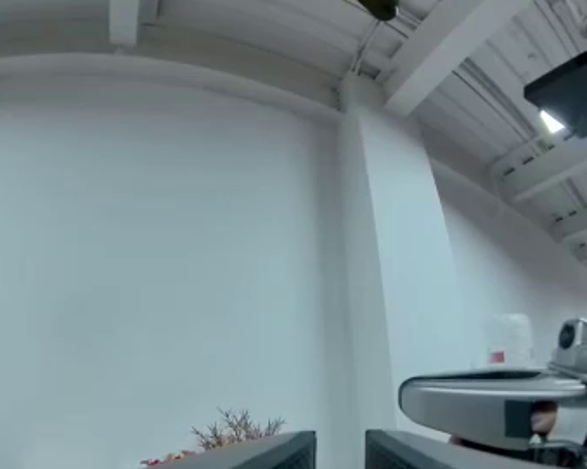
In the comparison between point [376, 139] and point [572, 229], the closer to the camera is point [376, 139].
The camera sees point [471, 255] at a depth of 1.75 m.
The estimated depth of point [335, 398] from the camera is 0.93 m.
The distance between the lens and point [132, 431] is 0.67 m.
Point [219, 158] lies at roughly 1.30 m from the camera.
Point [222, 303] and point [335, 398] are 0.61 m apart.
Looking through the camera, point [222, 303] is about 0.99 m away.
